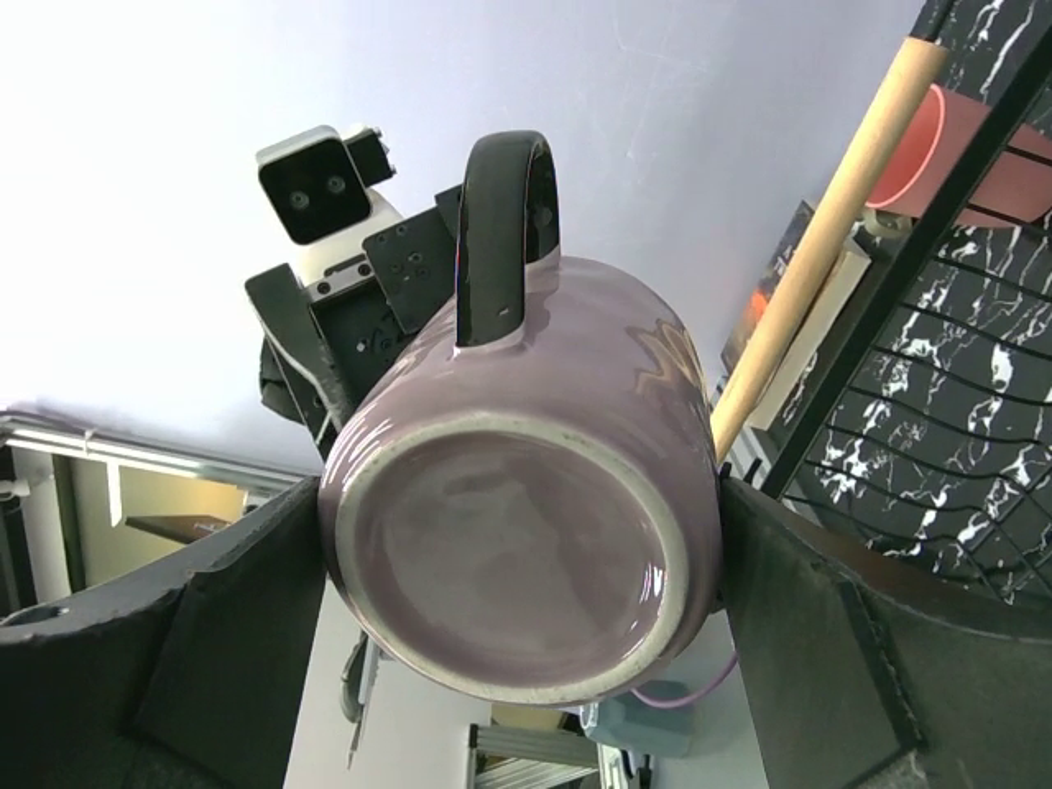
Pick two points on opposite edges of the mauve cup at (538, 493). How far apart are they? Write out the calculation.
Actual size: about 10.5 cm
Endpoints: (448, 686), (638, 281)
Size in the image = sqrt((638 - 448)^2 + (686 - 281)^2) = 447 px
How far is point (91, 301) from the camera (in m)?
0.783
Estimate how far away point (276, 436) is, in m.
0.895
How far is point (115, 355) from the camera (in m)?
0.824
